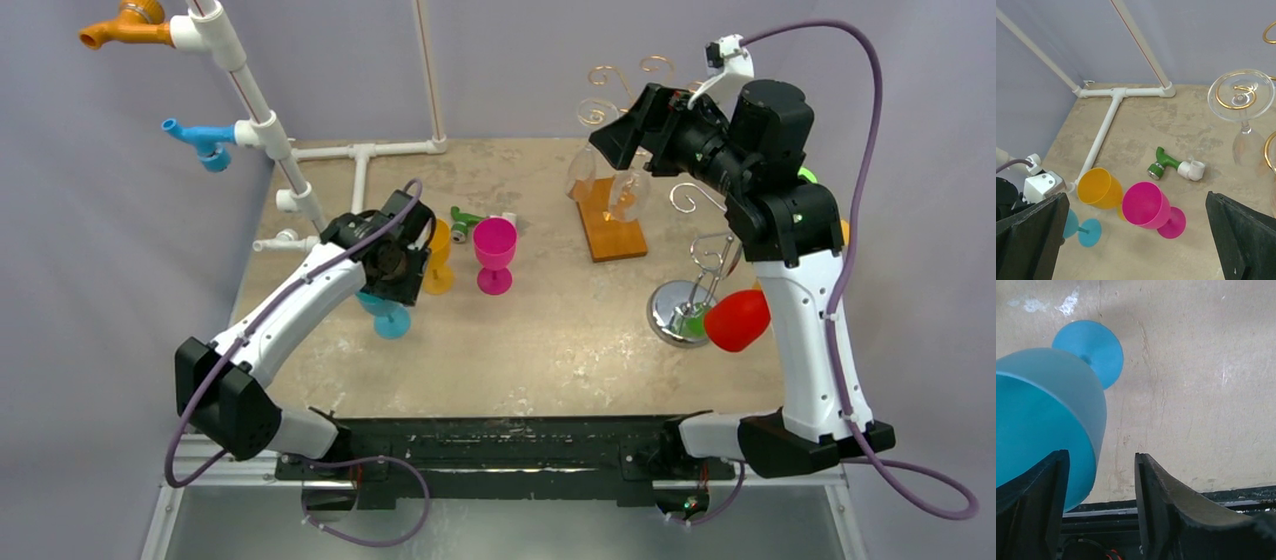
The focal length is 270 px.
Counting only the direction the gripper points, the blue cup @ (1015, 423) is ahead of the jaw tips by 3.0 centimeters.
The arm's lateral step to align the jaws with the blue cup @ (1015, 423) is 5.7 centimeters to the left.
